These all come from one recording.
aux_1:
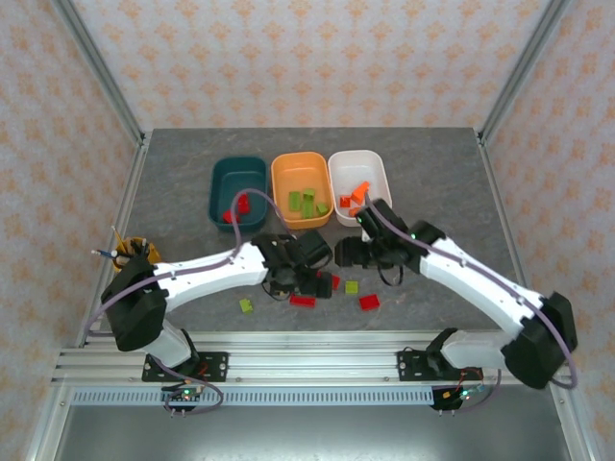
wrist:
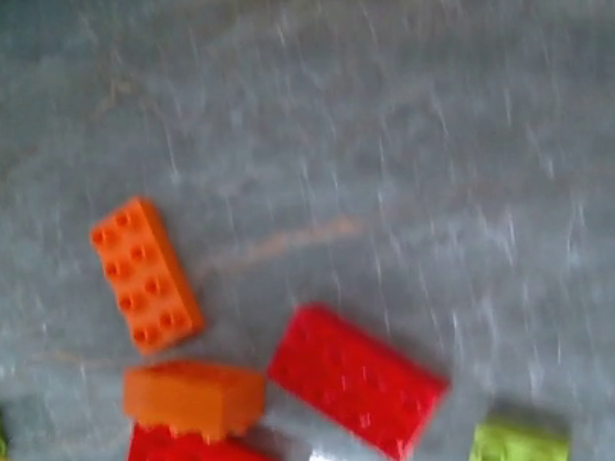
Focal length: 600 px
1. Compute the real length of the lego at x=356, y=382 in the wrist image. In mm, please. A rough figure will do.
I'd put the lego at x=356, y=382 in the wrist image at 63 mm.
